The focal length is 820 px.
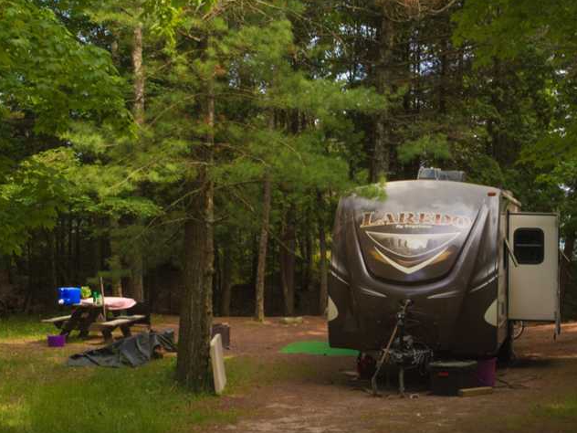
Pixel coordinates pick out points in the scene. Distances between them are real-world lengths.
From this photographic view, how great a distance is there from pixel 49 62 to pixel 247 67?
14.6 feet

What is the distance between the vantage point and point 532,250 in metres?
13.6

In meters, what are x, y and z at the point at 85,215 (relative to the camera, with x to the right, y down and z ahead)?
(-7.66, -0.05, 31.20)

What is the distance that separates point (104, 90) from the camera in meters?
7.84

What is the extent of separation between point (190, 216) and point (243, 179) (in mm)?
1020

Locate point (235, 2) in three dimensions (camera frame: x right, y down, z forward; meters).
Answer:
(-0.76, -3.05, 11.73)

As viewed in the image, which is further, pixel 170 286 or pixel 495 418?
pixel 170 286

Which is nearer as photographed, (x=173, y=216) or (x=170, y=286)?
(x=173, y=216)

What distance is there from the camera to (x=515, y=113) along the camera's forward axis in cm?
2710

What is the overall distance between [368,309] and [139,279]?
13521 millimetres

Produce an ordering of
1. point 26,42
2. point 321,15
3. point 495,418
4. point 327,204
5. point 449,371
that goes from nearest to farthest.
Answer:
point 26,42 → point 495,418 → point 449,371 → point 321,15 → point 327,204

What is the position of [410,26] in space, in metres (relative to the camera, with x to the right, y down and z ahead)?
(3.77, -5.87, 25.42)

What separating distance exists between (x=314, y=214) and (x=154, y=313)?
6977mm

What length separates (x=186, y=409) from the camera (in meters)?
10.4

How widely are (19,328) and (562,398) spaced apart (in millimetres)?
15756

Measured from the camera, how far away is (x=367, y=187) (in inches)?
468

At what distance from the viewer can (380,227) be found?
12.3m

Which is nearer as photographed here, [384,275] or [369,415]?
[369,415]

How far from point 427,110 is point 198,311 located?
1589 cm

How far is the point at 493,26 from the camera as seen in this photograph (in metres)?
7.58

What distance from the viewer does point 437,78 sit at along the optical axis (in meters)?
25.5

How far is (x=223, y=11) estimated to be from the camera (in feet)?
38.4

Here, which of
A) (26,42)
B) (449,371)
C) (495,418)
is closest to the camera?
(26,42)
